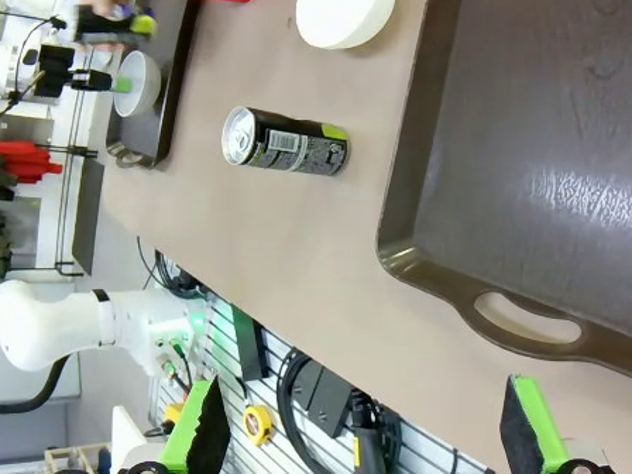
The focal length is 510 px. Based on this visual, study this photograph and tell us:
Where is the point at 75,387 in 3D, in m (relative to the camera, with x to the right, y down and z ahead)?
(-2.455, 1.497, 4.656)

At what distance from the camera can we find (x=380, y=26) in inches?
17.53

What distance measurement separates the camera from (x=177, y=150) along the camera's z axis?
79.7cm

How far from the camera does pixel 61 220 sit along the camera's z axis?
168.86 inches

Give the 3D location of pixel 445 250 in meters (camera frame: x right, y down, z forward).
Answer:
(0.105, 0.011, 0.408)

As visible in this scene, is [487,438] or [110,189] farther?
[110,189]

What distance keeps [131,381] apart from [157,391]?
271.6cm

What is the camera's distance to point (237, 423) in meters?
0.917

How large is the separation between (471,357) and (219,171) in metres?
0.438

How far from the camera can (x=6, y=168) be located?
3.850 m

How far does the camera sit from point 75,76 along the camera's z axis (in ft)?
2.553

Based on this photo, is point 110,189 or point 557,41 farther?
point 110,189

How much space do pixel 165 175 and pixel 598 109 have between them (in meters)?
0.687

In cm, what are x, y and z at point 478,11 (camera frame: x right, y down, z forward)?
(13.2, -18.8, 38.2)

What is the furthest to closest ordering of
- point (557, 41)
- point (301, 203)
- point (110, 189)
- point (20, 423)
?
1. point (20, 423)
2. point (110, 189)
3. point (301, 203)
4. point (557, 41)

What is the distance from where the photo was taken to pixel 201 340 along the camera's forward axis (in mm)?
1008

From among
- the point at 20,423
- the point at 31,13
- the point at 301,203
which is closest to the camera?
the point at 301,203

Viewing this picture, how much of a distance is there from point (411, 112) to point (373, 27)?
0.324 ft

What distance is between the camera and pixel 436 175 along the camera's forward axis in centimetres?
41.5

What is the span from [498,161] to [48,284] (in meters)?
4.794

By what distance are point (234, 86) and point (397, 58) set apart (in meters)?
0.287

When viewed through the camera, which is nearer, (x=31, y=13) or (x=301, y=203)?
(x=301, y=203)

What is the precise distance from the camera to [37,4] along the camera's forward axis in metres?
3.471
